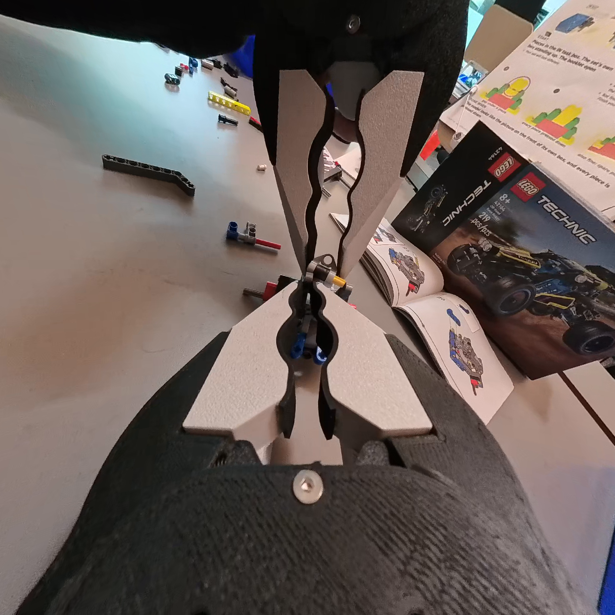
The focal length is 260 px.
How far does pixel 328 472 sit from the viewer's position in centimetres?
5.2

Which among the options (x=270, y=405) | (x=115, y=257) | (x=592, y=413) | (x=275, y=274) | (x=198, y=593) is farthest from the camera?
(x=592, y=413)

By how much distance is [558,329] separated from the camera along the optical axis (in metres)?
0.268

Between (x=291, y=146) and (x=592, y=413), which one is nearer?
(x=291, y=146)

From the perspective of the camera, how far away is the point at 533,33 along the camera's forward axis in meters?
0.373

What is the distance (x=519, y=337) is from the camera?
0.294m

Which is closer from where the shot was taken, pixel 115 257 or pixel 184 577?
pixel 184 577

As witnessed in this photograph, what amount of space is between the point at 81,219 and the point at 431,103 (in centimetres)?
21.5

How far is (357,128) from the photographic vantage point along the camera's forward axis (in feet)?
0.406

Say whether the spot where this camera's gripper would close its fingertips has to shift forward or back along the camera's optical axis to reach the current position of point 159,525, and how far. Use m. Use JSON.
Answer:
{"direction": "back", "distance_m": 0.108}

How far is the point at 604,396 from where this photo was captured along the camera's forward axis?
37.3 cm

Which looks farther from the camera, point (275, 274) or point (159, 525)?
point (275, 274)

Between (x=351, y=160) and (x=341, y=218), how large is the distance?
0.613ft

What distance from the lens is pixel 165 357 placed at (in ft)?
0.487

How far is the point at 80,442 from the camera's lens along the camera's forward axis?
0.377ft

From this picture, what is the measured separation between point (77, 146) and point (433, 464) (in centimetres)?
30.0

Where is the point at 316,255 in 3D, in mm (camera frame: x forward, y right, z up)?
(259, 9, 52)

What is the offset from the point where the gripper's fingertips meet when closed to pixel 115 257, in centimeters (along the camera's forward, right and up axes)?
(1.5, -12.4, 1.8)

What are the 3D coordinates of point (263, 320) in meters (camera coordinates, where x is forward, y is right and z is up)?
(0.101, -0.017, -0.005)

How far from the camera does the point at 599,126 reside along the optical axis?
12.33 inches

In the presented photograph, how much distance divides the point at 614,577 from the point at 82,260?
43.8 centimetres

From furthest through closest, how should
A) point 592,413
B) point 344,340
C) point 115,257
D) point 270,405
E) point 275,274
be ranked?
point 592,413 > point 275,274 > point 115,257 > point 344,340 > point 270,405

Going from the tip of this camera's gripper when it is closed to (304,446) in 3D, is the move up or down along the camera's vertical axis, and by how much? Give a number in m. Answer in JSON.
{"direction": "down", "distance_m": 0.098}

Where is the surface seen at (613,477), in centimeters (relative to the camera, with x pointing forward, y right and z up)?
(27.5, 32.6, -18.1)

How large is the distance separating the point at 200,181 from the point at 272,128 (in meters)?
0.140

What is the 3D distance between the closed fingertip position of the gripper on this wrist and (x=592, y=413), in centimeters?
43.3

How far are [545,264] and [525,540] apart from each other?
0.993 ft
